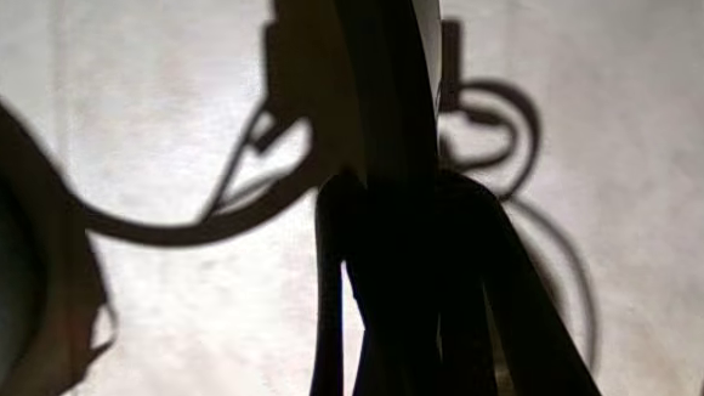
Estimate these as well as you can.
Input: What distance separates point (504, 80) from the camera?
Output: 0.539 meters
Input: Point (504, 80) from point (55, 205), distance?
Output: 0.322 meters
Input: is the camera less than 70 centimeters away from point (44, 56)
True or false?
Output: True
